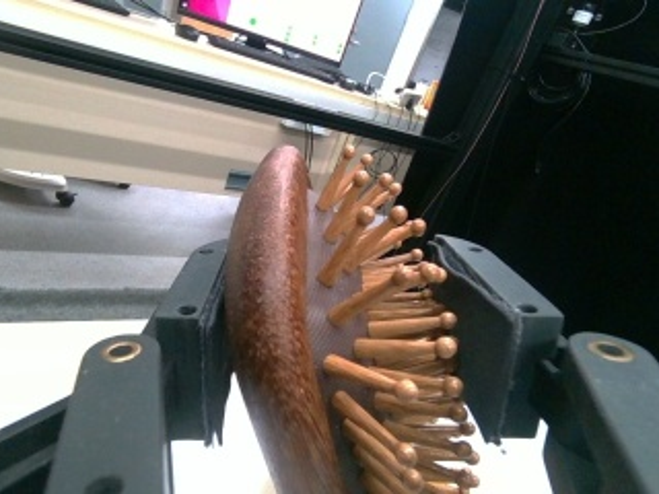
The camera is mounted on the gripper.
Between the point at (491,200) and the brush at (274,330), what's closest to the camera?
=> brush at (274,330)
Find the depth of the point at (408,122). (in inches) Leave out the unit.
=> 62.2
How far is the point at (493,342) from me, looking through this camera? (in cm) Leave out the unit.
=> 8.6
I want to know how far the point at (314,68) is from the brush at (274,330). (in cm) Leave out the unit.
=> 163.3
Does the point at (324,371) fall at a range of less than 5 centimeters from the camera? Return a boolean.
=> false
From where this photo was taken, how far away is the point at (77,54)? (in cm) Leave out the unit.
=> 76.3
